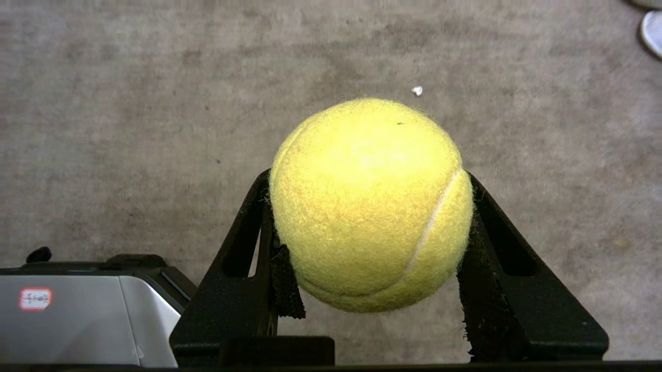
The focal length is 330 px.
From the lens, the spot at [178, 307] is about 34.6 centimeters away.
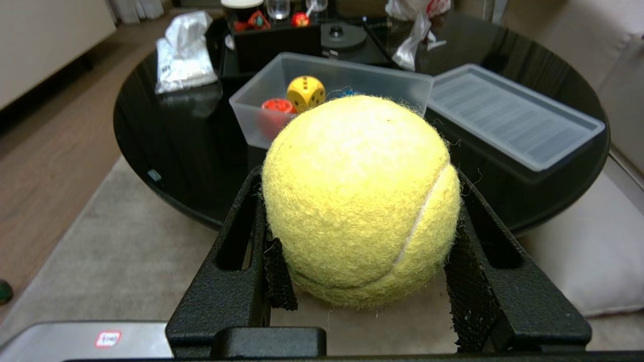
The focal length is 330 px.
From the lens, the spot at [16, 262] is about 83.8 centimeters away.
